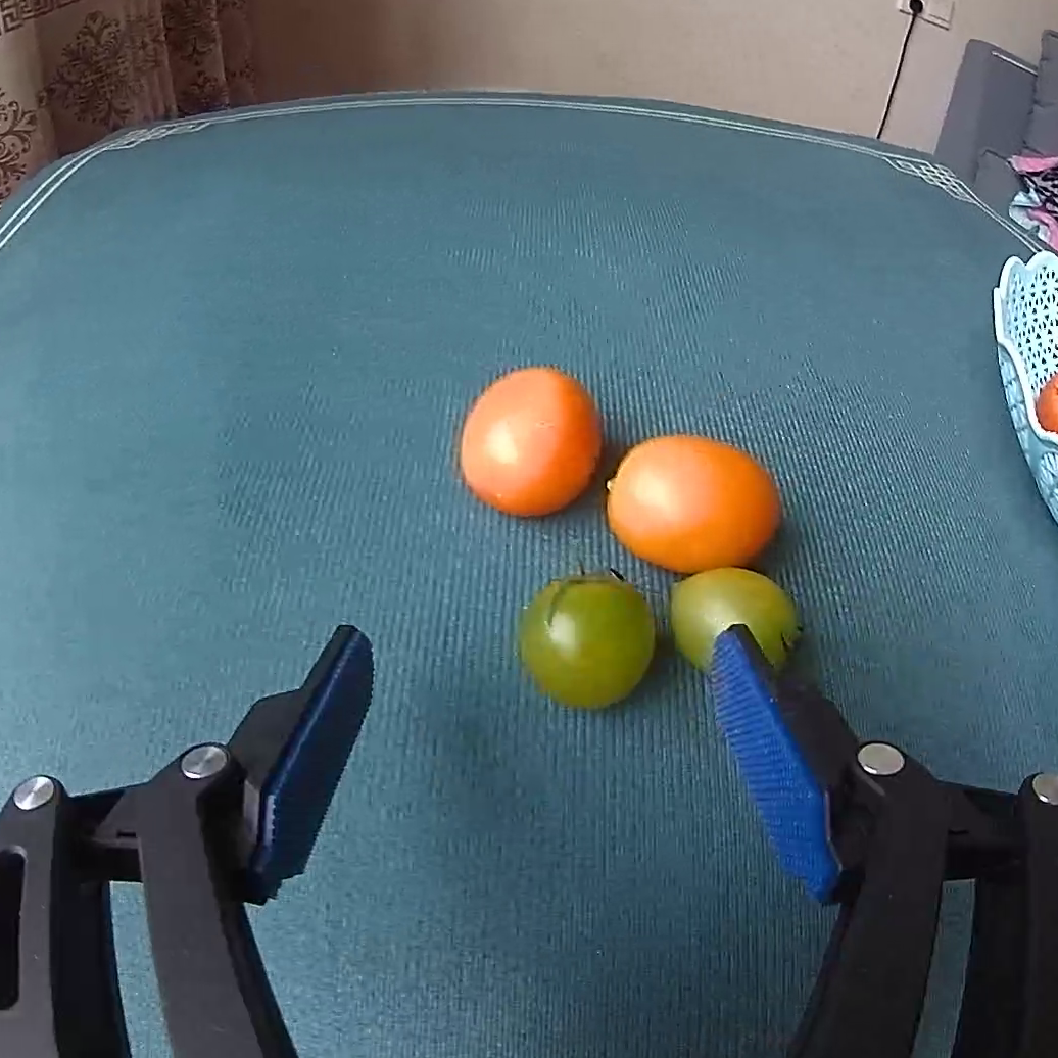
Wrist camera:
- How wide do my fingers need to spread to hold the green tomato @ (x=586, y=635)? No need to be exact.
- 0.03 meters.
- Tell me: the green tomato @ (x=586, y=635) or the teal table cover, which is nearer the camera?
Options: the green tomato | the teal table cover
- the green tomato
